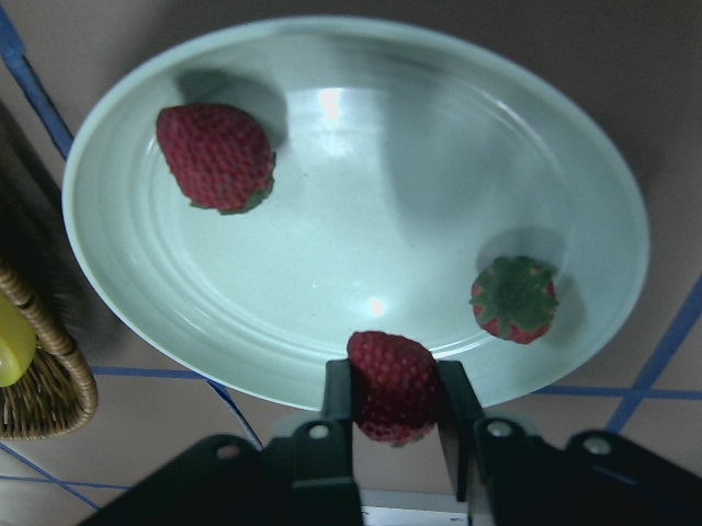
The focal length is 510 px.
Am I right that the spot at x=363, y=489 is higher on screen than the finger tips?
no
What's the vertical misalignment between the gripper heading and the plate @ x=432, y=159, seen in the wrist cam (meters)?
0.069 up
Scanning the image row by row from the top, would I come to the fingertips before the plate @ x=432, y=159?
no
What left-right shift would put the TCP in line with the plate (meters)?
0.011 to the right
